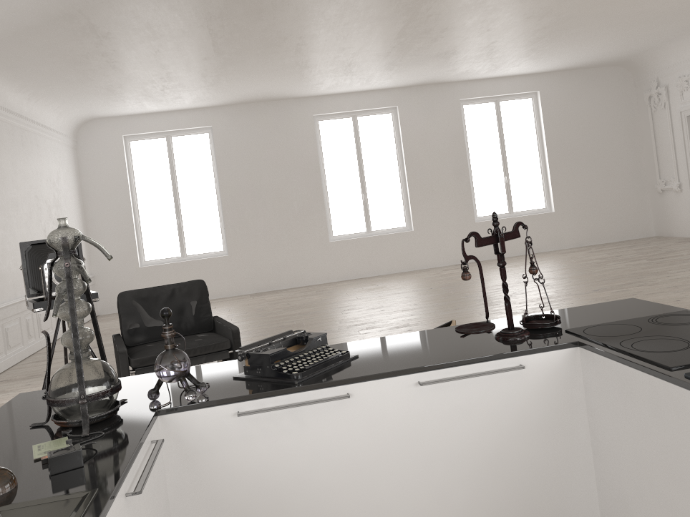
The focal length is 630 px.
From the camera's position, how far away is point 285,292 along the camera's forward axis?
40.1ft

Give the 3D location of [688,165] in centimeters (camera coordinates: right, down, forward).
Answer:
(679, -184, 1243)

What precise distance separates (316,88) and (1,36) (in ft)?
20.0

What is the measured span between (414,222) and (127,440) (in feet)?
38.1

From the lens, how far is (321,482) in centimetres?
217

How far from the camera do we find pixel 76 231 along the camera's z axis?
2010mm

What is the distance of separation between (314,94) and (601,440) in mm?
11072

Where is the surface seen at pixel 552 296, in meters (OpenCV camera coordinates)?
(2.66, 0.48, 8.21)

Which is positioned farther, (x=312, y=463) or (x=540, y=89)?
(x=540, y=89)

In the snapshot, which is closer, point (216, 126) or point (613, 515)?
point (613, 515)

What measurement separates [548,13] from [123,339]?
7.02m

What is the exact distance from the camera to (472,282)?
411 inches

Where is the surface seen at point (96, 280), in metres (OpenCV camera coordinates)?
(-4.84, 0.43, 12.40)

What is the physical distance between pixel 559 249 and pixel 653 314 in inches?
458

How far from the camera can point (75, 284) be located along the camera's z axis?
6.57 feet

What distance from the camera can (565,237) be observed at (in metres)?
13.6

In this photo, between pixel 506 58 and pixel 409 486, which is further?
pixel 506 58

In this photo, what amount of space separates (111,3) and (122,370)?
12.2 feet

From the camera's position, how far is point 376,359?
238 centimetres

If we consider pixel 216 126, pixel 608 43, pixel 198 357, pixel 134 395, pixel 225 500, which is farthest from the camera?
pixel 216 126

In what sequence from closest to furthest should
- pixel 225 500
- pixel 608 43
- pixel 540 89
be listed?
pixel 225 500
pixel 608 43
pixel 540 89

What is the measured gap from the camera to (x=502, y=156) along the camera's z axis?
13.5 meters

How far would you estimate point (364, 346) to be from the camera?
262 centimetres
